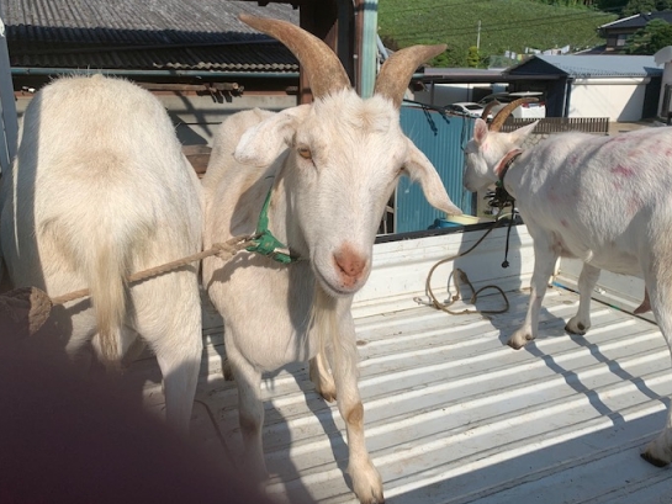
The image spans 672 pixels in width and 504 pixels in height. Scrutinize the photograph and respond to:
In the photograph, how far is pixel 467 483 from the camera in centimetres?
272

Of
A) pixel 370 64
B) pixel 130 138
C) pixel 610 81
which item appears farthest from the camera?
pixel 610 81

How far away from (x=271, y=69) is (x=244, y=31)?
304 centimetres

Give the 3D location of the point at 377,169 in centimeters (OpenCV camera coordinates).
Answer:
(16, -31, 203)

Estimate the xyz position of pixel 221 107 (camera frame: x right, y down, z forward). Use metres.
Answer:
(-2.05, -2.58, 9.77)

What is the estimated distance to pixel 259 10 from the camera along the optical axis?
1337 centimetres

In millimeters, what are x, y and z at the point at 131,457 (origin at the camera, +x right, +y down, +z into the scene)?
(-299, 301, 814)

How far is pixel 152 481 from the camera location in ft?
2.62

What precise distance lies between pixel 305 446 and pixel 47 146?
6.42 feet

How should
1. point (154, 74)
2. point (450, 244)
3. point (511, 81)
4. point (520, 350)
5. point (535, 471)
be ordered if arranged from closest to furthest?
point (535, 471) → point (520, 350) → point (450, 244) → point (154, 74) → point (511, 81)

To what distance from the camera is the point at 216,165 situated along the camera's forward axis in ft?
11.4

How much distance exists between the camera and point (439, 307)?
466cm

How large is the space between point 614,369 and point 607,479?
4.16 ft

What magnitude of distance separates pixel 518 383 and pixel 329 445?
4.52ft

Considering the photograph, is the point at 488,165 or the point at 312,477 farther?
the point at 488,165

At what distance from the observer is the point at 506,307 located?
15.7 ft

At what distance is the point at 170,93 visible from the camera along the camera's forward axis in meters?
9.40

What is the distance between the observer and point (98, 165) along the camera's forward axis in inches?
83.5

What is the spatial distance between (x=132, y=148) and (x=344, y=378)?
1457mm

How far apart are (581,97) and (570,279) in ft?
102

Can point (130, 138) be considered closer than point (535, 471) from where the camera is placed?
Yes

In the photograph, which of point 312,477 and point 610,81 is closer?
point 312,477

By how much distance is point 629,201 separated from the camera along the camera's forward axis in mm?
3278
